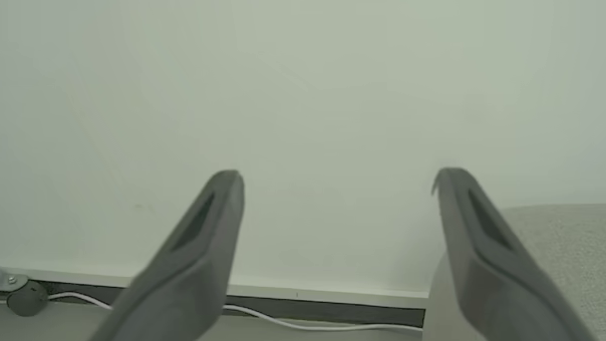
**Depth reading at the surface at x=257, y=59? I need it in millimeters.**
641

**Distance of the surface at x=561, y=105 from the lens? I need it in millimeters.**
607

**Estimate the distance between the camera and the surface at x=333, y=165. I need it in millimeters.**
694

**What's the camera's distance to the surface at x=65, y=257? I need it in millimeters.**
831

